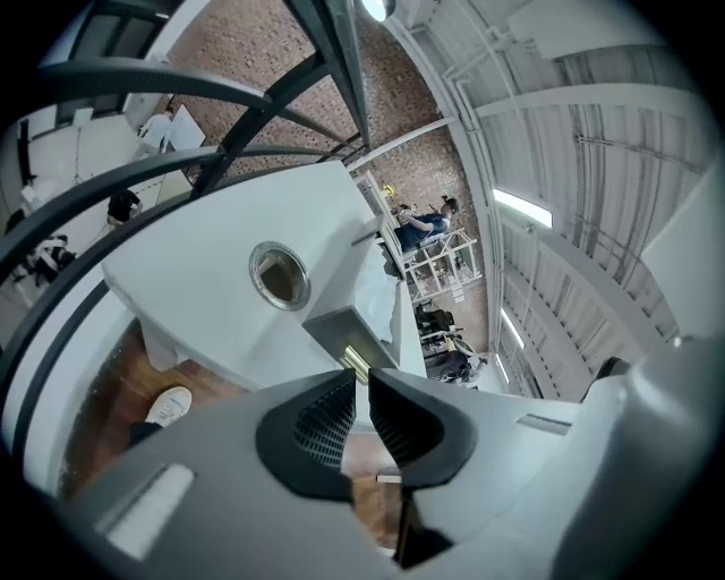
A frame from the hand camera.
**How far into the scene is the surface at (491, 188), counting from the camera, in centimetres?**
about 238.1cm

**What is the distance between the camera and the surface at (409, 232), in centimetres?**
about 217.7cm

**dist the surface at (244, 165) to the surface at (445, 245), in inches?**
about 169.2in

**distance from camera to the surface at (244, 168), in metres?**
about 2.498m

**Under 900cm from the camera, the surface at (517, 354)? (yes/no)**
yes

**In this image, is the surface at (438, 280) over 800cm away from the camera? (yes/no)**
no

